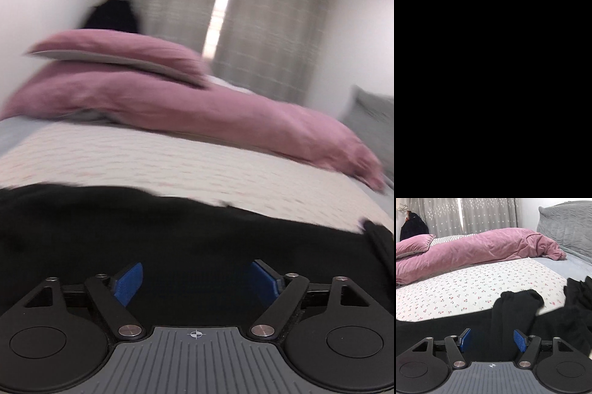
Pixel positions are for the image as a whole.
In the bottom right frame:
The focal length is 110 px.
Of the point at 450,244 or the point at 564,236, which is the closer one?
the point at 450,244

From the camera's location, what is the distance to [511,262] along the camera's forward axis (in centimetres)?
66.7

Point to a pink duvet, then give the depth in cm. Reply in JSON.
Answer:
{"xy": [476, 248], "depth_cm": 62.7}

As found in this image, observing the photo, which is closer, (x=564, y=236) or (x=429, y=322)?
(x=429, y=322)

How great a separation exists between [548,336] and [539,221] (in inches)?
64.84

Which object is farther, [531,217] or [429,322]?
[531,217]

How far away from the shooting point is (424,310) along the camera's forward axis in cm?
33.6

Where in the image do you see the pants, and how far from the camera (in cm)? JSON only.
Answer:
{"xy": [431, 333], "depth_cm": 22.2}

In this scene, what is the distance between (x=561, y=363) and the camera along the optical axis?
0.157 ft

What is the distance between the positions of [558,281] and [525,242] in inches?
16.48

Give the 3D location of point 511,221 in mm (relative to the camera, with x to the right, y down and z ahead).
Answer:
(355, -1557, 1932)

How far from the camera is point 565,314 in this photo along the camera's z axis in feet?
0.667

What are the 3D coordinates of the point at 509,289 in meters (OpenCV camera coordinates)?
(0.053, -0.021, 0.385)

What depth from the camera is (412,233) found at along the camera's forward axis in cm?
144.5

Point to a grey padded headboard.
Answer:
(582,225)

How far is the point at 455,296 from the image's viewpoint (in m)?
0.384

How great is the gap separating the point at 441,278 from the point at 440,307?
0.947ft

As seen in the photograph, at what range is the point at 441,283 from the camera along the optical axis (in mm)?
508

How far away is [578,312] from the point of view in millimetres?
193

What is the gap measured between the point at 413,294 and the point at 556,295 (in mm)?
626
